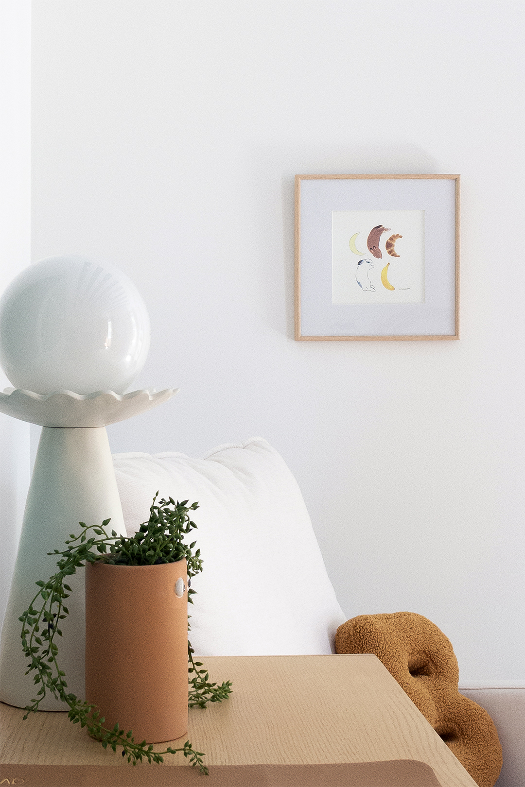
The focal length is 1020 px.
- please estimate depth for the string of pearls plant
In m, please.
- From where the picture was taken, the string of pearls plant is about 1.18 metres away.
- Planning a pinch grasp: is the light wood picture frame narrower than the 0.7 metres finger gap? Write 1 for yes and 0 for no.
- 1
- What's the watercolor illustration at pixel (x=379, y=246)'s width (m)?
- The watercolor illustration at pixel (x=379, y=246) is roughly 0.20 metres across.
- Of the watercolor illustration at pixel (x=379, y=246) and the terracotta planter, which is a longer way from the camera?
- When the watercolor illustration at pixel (x=379, y=246) and the terracotta planter are compared by camera distance, the farther is the watercolor illustration.
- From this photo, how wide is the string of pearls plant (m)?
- The string of pearls plant is roughly 0.24 metres across.
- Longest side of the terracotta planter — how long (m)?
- The longest measurement of the terracotta planter is around 0.19 metres.
